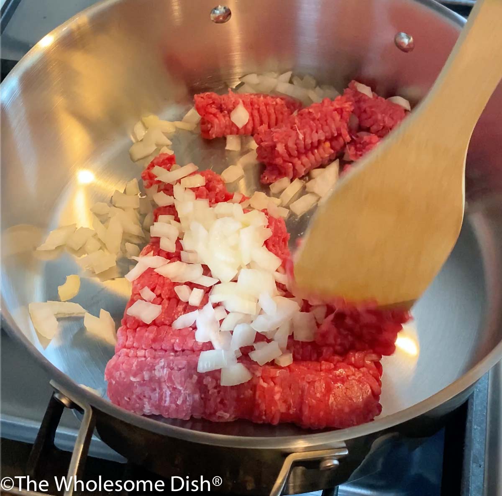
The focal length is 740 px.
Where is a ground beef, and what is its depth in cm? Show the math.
Location: (253, 106)
Edge pixels: (200, 115), (300, 106)
Apparent span = sqrt((300 - 200)^2 + (115 - 106)^2) = 100 px
Physical span: about 5.6 cm
Depth = focal length * physical span / apparent span = 740 * 5.6 / 100 = 41.4 cm
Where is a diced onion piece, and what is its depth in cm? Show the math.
Location: (173, 173)
Edge pixels: (156, 175), (198, 169)
Apparent span = sqrt((198 - 156)^2 + (175 - 169)^2) = 42 px
Physical span: about 2.2 cm
Depth = focal length * physical span / apparent span = 740 * 2.2 / 42 = 38.8 cm
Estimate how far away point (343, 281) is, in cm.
32.6
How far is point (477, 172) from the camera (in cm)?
38.8
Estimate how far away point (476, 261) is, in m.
0.384
